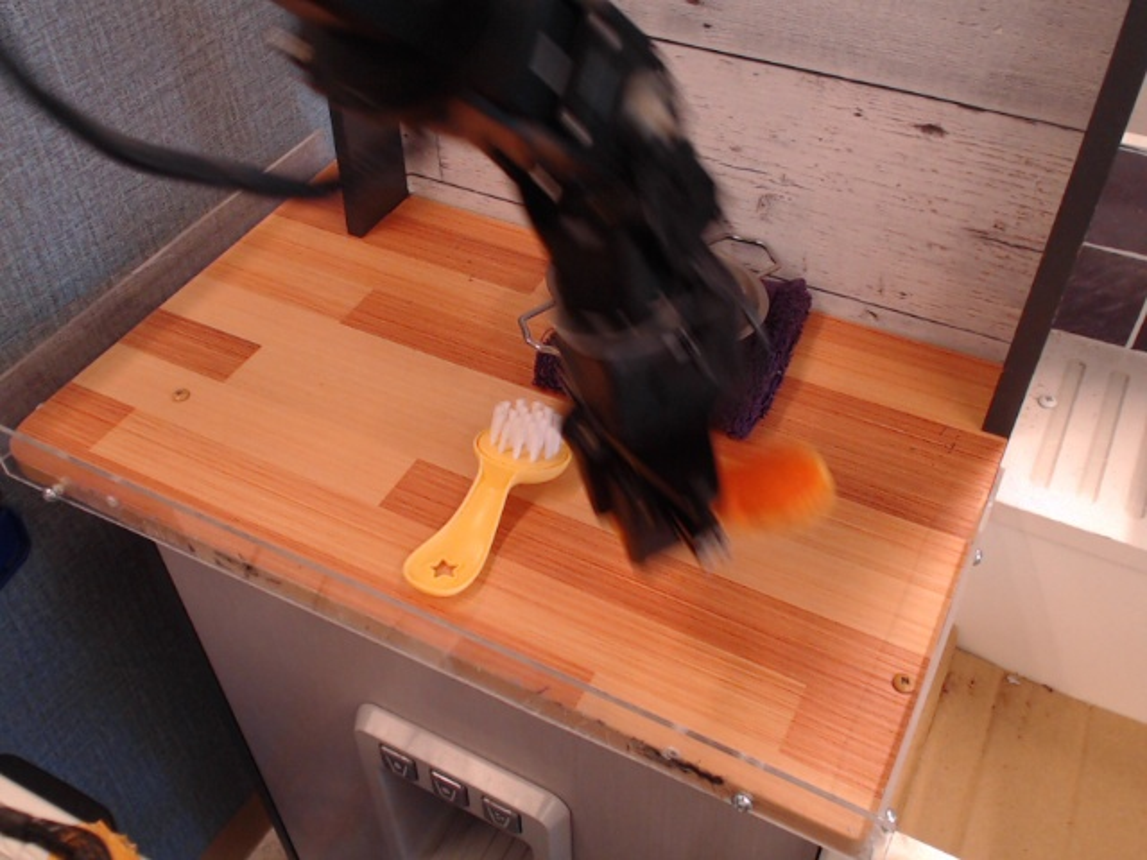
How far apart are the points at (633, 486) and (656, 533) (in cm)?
1.9
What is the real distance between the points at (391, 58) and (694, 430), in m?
0.170
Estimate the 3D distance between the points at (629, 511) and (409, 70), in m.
0.184
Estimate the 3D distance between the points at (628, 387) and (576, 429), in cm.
5.0
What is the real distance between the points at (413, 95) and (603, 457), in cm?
19.6
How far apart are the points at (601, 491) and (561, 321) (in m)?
0.096
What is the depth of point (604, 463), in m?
0.389
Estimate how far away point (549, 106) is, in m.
0.247
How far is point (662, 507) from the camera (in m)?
0.350
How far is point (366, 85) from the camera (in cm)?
21.0
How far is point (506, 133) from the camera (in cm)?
24.3
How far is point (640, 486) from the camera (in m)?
0.349
